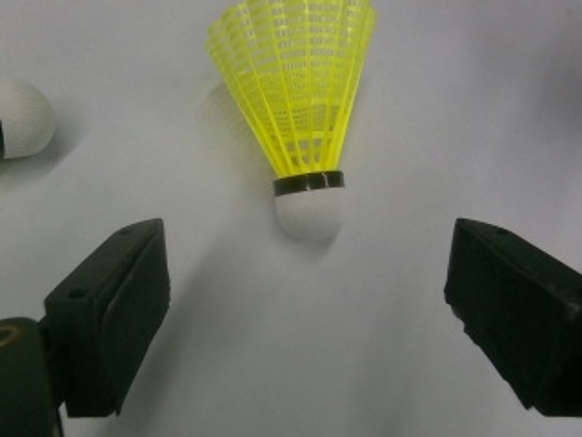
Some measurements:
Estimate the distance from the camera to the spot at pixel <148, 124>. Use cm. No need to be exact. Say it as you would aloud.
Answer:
sixteen centimetres
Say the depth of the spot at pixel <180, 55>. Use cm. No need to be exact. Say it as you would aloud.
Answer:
seventeen centimetres
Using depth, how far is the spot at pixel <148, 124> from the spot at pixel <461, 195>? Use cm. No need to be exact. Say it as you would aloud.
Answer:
fifteen centimetres
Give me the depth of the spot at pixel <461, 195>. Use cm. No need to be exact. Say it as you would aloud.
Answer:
nineteen centimetres
